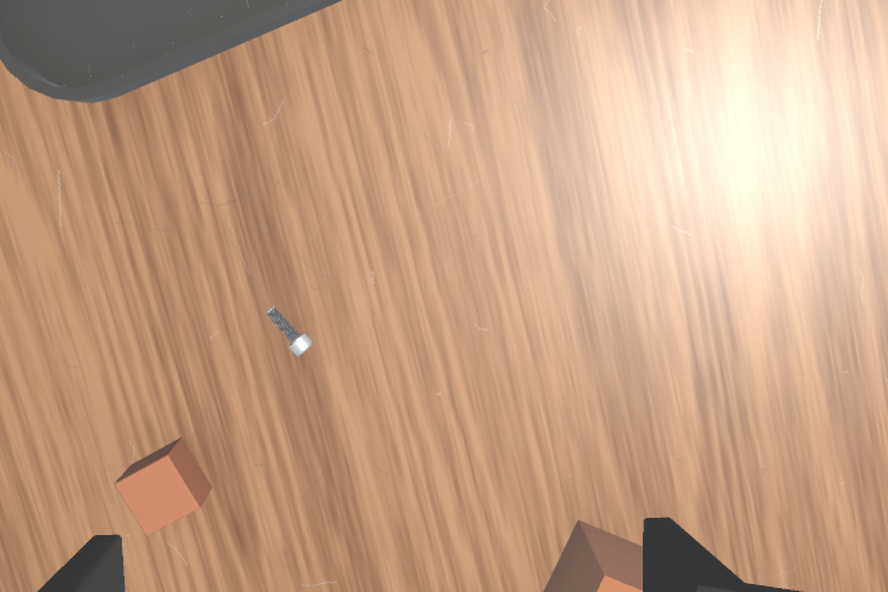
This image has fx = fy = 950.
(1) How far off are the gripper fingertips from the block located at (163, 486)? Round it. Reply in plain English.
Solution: Measured at the fingertips, my distance to the block located at (163, 486) is 28 cm.
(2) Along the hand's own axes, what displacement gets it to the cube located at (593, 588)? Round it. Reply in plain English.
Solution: Relative to the gripper's fingertips, the cube located at (593, 588) is positioned 9 cm to the right, 10 cm down and 23 cm forward.
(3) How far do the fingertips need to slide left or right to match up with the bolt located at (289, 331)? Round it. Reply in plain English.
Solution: I need to move sideways to line up with the bolt located at (289, 331), and the move is 4 cm to the left.
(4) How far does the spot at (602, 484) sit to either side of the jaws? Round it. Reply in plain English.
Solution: Centering the tool tip on the spot at (602, 484) calls for a sideways translation of 10 cm to the right.
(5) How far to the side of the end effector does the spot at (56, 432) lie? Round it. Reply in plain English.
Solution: With respect to the gripper tips, the lateral displacement of the spot at (56, 432) is 14 cm to the left.
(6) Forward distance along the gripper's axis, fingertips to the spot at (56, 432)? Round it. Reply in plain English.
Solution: In the pointing direction, the distance still to close between the jaws and the spot at (56, 432) is 29 cm.
